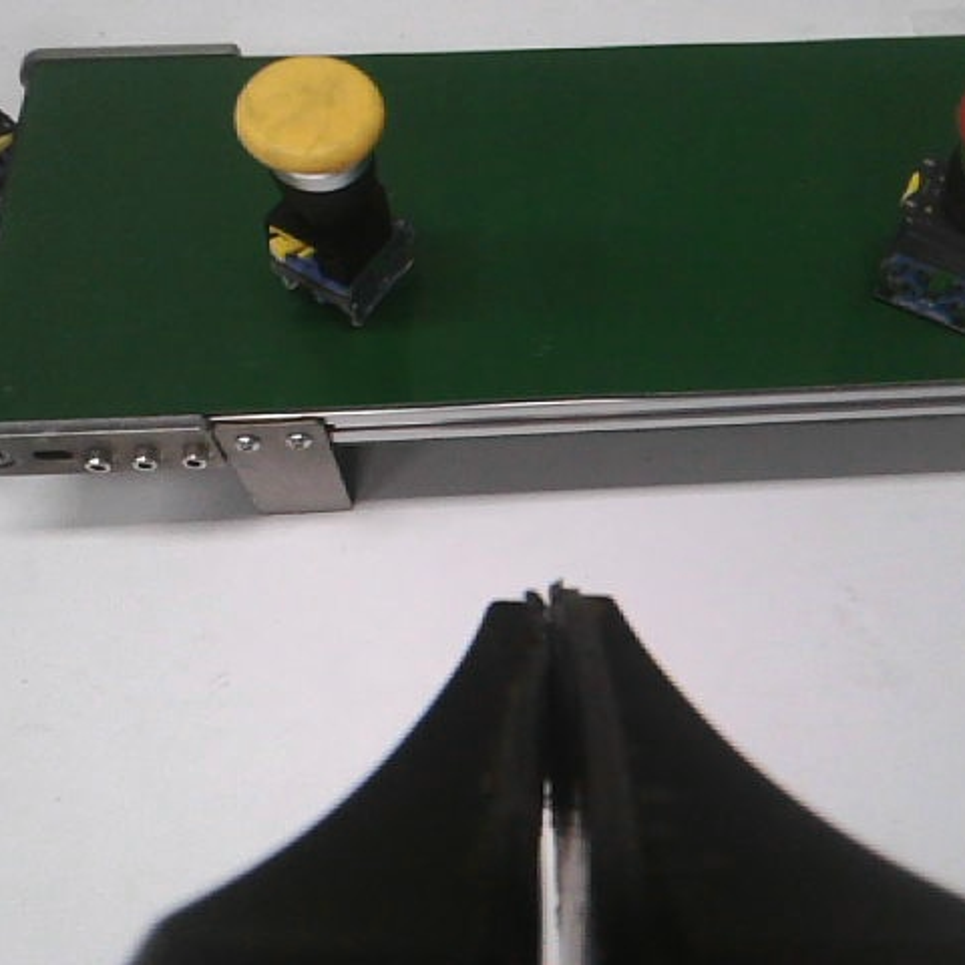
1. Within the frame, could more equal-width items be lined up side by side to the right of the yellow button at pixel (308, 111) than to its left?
yes
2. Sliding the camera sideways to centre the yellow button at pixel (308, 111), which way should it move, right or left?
left
